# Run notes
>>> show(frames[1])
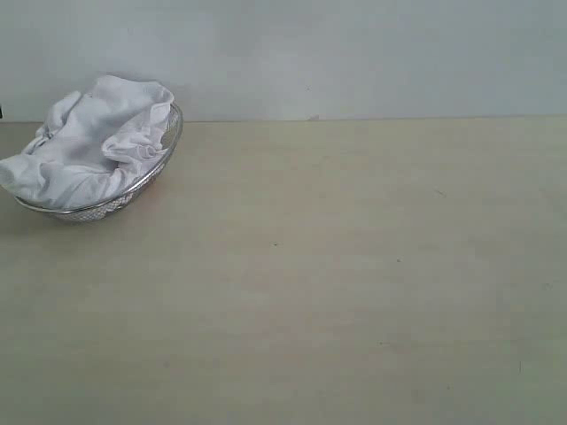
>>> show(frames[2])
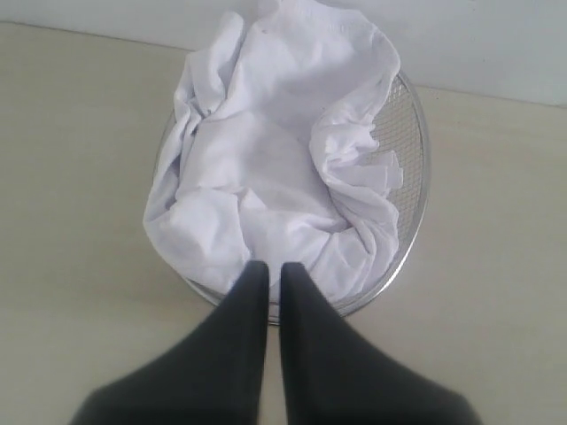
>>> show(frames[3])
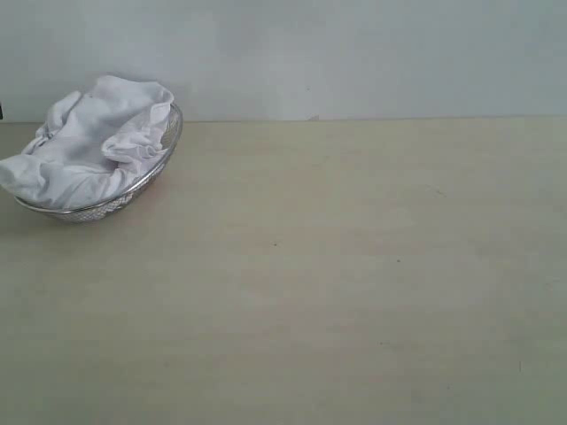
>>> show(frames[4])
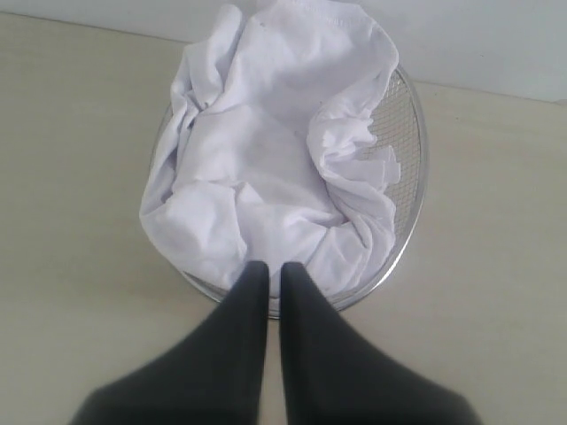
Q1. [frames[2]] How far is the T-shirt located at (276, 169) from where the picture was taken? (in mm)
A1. 350 mm

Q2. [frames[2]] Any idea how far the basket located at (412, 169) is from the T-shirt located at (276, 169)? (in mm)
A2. 126 mm

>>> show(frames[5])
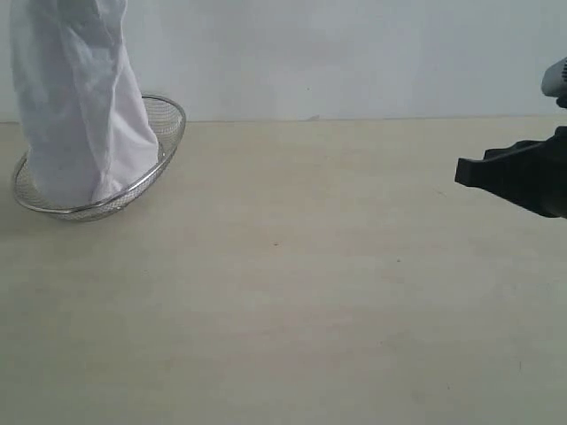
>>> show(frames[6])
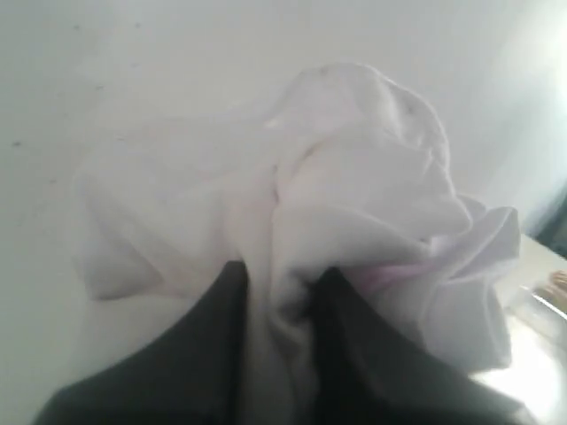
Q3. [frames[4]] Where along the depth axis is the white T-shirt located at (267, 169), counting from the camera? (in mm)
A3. 341 mm

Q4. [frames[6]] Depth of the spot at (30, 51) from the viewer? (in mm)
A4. 231 mm

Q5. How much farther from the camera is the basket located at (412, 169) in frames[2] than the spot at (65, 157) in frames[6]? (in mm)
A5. 120 mm

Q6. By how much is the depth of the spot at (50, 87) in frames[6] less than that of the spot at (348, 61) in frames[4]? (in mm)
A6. 176 mm

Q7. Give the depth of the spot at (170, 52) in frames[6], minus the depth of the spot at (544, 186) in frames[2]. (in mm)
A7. -183 mm

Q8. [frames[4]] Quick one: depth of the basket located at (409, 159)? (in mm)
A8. 392 mm

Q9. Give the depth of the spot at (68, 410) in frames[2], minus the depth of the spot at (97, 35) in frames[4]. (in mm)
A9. -195 mm

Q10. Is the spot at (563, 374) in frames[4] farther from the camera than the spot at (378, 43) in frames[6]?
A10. No

